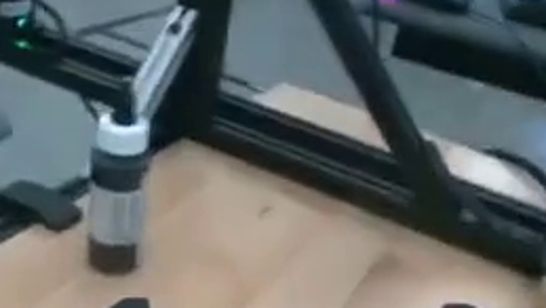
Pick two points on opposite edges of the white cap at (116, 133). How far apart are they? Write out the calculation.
Actual size ≈ 2.9 cm
Edges: (97, 130), (148, 140)
Apparent size = √((148 - 97)² + (140 - 130)²) = 52 px
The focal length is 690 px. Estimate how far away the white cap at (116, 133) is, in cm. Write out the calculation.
Distance = focal length · actual size / apparent size = 690 · 2.9 / 52 = 38.5 cm
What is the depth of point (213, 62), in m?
0.552
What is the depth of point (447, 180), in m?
0.502
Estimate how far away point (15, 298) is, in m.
0.387
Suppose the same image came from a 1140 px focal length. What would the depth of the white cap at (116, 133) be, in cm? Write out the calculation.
Distance = focal length · actual size / apparent size = 1140 · 2.9 / 52 = 63.6 cm
